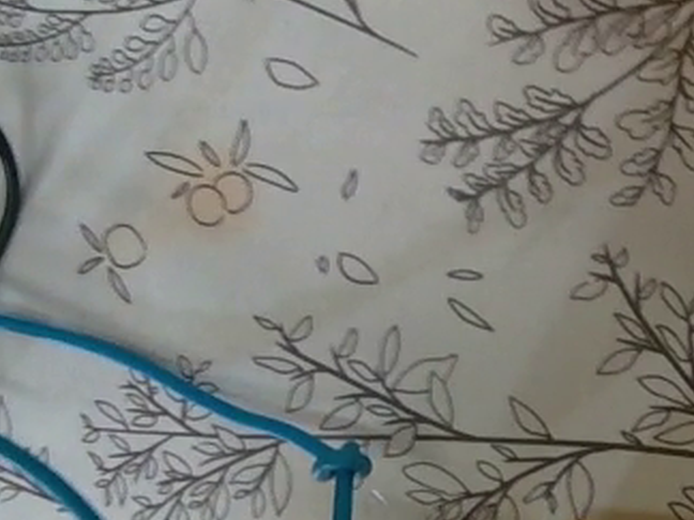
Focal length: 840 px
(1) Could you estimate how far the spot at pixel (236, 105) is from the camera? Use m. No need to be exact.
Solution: roughly 0.10 m
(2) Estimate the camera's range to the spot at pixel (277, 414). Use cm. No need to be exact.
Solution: roughly 10 cm
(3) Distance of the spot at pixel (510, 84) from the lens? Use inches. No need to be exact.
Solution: roughly 3 in
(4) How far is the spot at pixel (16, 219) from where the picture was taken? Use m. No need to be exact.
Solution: roughly 0.11 m
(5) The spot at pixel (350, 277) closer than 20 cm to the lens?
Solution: yes
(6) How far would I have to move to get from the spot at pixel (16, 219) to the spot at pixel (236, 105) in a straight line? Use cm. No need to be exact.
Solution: roughly 3 cm
